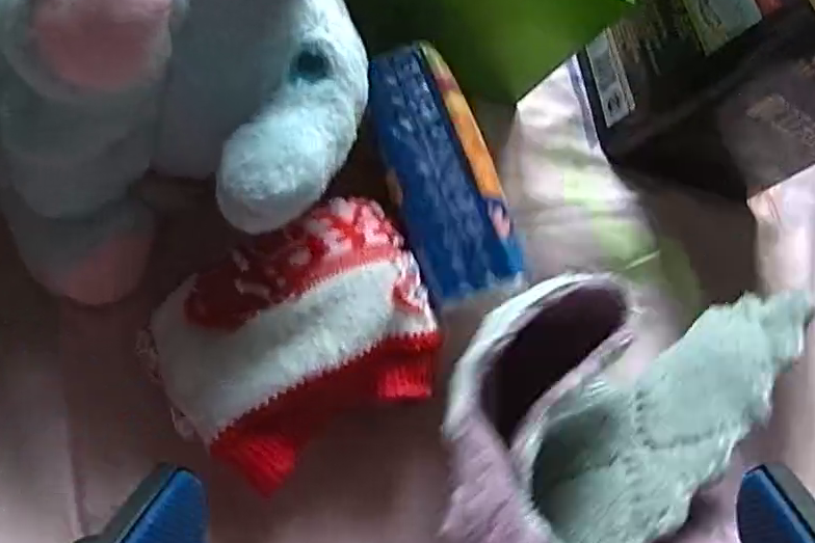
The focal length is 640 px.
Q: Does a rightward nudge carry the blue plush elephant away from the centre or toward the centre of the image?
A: Toward the centre
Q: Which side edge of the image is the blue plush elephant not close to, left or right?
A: Right
